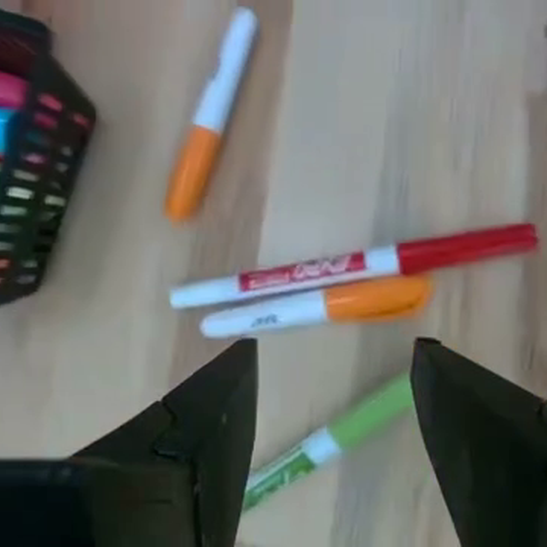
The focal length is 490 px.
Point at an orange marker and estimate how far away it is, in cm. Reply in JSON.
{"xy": [389, 298], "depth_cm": 17.5}
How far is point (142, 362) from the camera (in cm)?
20.7
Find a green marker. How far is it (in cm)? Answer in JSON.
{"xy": [379, 409], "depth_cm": 17.9}
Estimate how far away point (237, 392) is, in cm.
8.1
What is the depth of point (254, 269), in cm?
19.6
